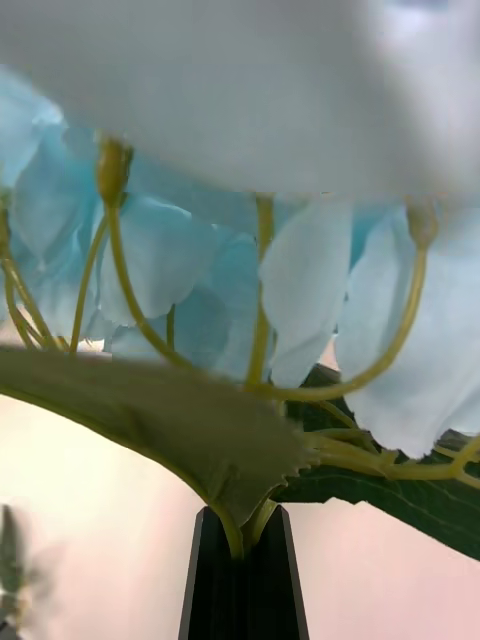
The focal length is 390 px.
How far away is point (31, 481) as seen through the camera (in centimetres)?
49.9

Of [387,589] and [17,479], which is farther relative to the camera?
[17,479]

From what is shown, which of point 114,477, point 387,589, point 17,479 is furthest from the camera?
point 17,479

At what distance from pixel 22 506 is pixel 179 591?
258 mm

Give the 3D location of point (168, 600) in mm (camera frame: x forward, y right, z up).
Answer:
(368, -63, -265)

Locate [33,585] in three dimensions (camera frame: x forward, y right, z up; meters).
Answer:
(0.459, -0.238, -0.312)

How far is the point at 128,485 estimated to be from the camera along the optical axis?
1.382ft

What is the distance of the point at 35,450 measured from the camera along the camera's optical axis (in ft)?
1.669

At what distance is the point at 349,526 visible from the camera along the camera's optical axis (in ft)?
1.001

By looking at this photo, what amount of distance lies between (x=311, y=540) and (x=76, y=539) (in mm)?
280

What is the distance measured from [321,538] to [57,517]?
324mm

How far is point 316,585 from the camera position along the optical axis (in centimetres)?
30.8

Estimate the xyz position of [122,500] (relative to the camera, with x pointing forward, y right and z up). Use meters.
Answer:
(0.421, -0.121, -0.193)

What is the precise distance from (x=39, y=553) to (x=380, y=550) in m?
0.400

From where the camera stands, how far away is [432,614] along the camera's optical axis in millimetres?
268

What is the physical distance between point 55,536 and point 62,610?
0.075 metres

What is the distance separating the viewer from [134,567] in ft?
1.296

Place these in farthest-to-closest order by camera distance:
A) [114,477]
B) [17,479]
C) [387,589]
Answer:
[17,479], [114,477], [387,589]

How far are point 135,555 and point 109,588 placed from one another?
49 mm

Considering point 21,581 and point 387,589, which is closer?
point 387,589

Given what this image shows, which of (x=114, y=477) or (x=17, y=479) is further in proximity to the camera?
(x=17, y=479)

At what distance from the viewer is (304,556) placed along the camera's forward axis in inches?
12.45

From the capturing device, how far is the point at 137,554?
0.396 metres
